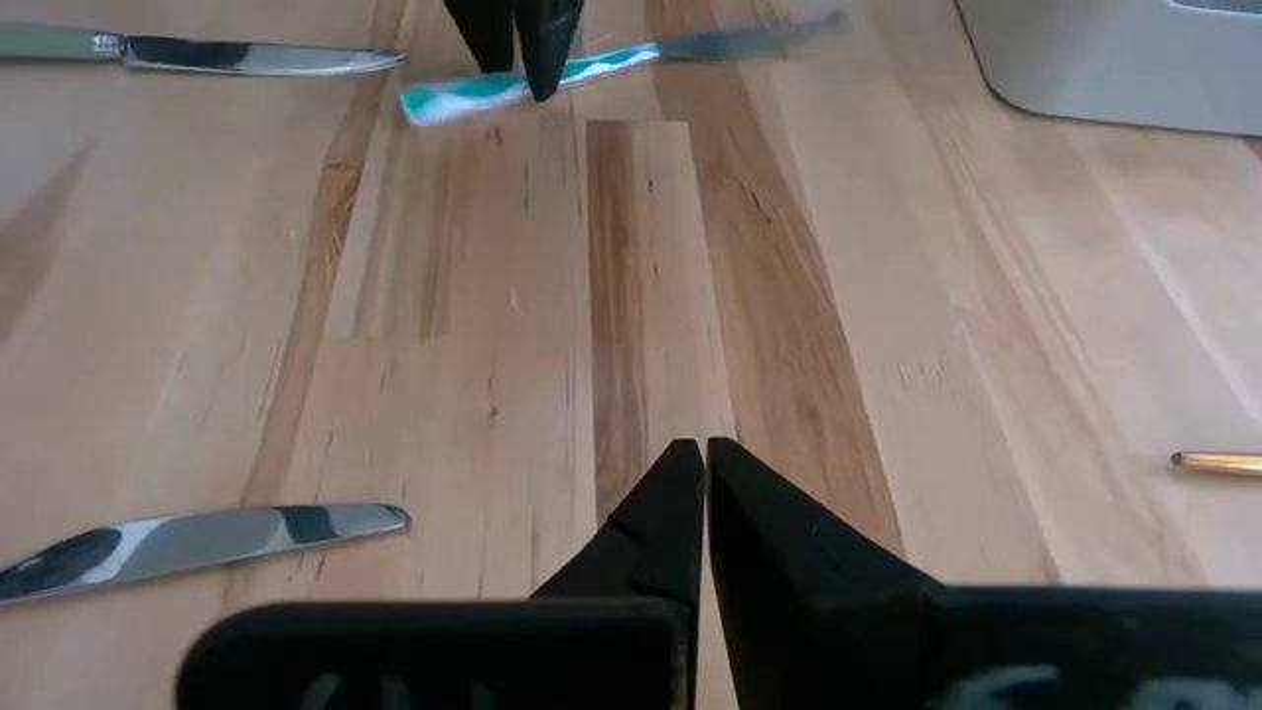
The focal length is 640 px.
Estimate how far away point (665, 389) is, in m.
0.206
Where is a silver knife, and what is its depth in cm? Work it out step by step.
Position in the image: (133, 551)
Edge pixels: (196, 514), (205, 565)
Size in pixels = sqrt((205 - 196)^2 + (565 - 514)^2) = 52 px
Real size ≈ 1.4 cm
Depth = focal length * real size / size in pixels = 640 * 1.4 / 52 = 17.2 cm
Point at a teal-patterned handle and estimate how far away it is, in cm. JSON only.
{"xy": [440, 101], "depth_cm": 27.6}
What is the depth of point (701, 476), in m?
0.088
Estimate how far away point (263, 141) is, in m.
0.254
